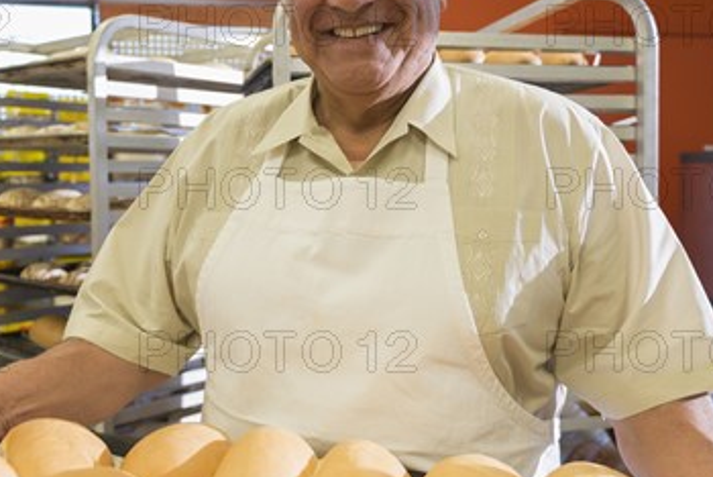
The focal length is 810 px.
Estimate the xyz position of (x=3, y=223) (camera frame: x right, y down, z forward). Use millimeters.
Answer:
(-1580, -68, 3575)

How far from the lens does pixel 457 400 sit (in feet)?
4.17

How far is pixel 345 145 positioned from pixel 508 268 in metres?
0.38

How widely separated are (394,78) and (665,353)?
0.62m

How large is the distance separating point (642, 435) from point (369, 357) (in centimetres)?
43

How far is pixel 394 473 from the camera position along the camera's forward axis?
0.82 m

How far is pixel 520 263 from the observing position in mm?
1316

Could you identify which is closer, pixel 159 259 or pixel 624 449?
pixel 624 449

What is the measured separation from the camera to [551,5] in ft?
7.94

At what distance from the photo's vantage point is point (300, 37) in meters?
1.41

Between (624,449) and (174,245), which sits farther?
(174,245)

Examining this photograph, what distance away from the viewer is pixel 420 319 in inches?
50.7

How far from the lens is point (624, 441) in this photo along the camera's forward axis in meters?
1.26

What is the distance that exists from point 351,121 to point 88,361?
0.64 m

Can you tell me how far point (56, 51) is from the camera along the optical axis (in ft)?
9.73

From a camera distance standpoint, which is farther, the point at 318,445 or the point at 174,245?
the point at 174,245

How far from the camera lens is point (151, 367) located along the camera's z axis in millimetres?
1512

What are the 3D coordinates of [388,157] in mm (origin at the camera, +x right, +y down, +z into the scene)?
(55, -142, 1430)

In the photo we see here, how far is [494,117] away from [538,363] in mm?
431

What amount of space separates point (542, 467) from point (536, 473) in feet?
0.10

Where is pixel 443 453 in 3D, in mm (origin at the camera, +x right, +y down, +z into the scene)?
(136, 337, 1267)
